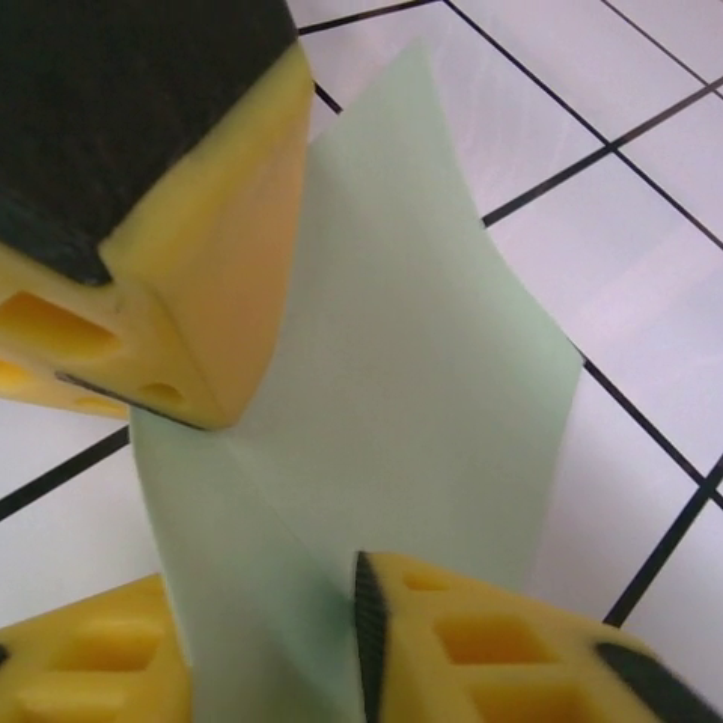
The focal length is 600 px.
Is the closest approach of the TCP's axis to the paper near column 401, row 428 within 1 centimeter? No.
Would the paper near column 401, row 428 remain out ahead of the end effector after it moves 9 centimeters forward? No.
